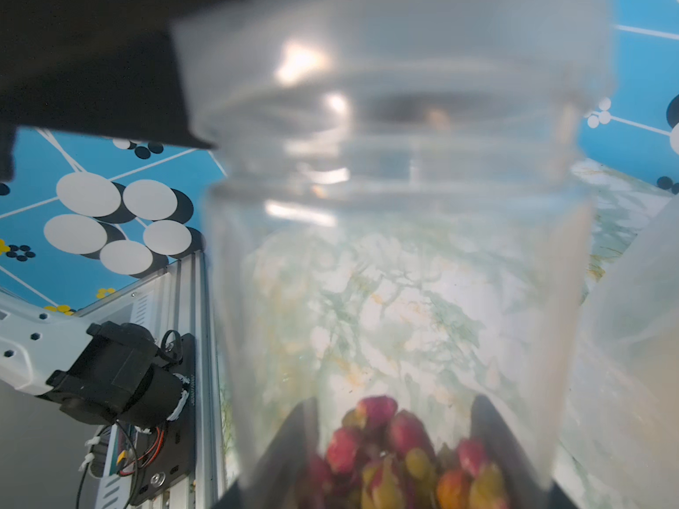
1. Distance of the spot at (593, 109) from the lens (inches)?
The spot at (593, 109) sits about 16.9 inches away.
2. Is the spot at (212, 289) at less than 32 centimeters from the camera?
no
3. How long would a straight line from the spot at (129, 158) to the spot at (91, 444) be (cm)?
Looks like 40.0 centimeters.
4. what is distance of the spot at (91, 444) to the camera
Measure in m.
About 0.442 meters.
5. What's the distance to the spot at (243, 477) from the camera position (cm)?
That's 7.3 centimeters.
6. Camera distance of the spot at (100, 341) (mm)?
Close to 367 millimeters.
